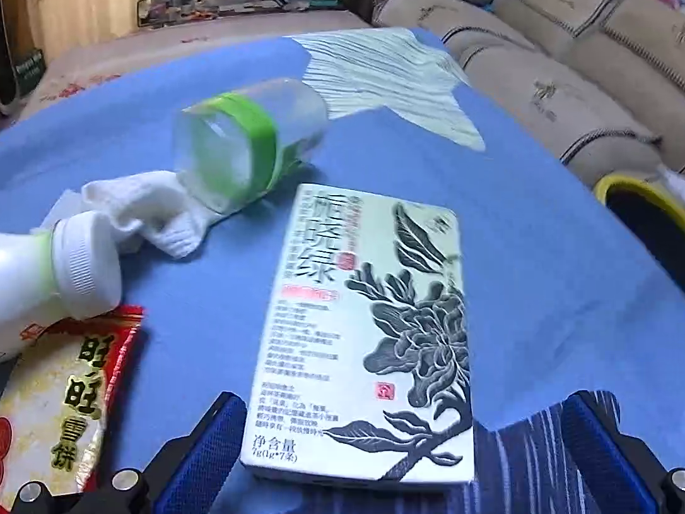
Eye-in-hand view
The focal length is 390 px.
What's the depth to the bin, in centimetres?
42.7 cm
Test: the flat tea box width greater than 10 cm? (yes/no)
No
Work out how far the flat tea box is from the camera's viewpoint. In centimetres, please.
12.7 cm
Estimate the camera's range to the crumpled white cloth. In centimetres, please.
13.7 cm
